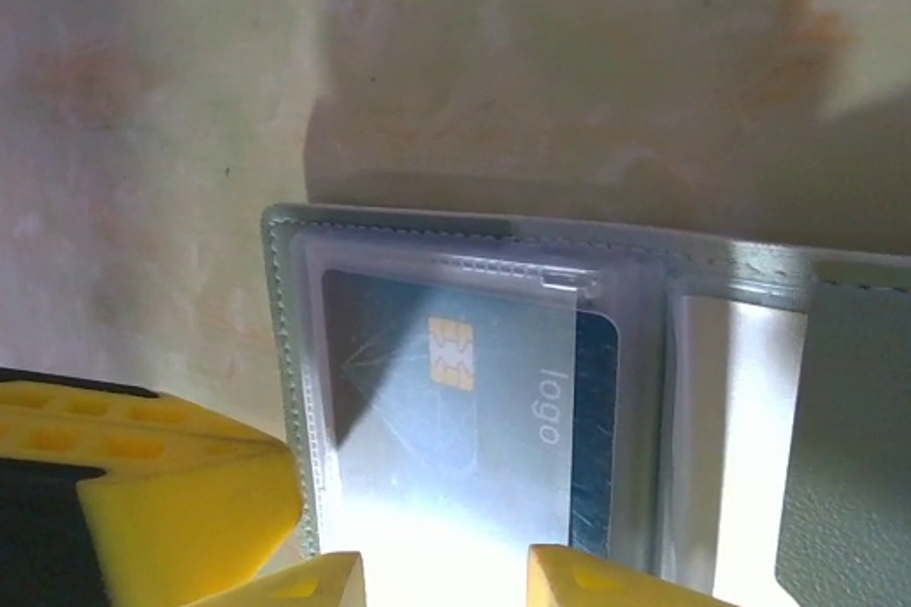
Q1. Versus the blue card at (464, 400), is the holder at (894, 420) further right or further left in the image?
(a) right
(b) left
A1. (a)

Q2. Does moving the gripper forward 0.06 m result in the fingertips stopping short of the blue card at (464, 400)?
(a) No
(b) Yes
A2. (a)

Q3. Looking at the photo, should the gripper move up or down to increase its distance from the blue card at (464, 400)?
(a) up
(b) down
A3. (b)

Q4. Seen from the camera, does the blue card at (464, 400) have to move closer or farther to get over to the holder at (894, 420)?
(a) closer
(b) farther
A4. (a)

